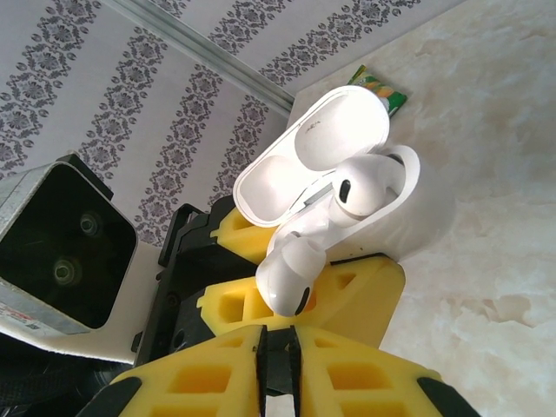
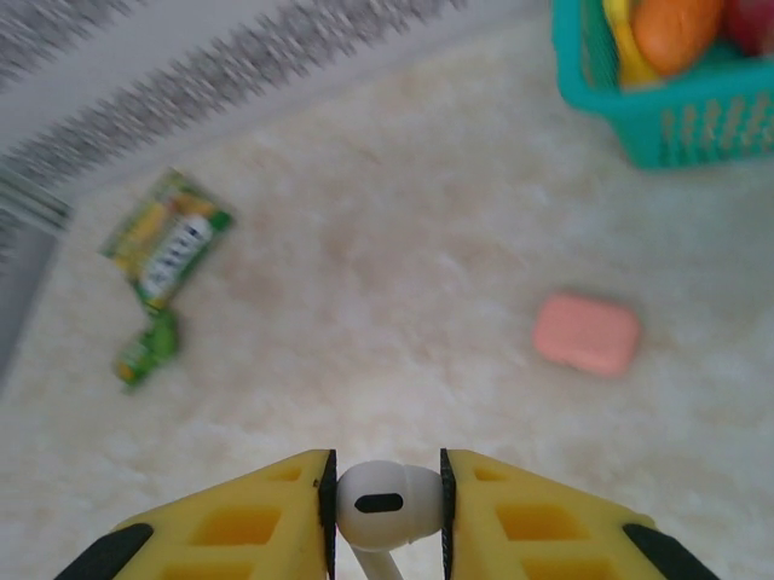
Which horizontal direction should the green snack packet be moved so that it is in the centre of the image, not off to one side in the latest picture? Right.
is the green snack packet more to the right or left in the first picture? Right.
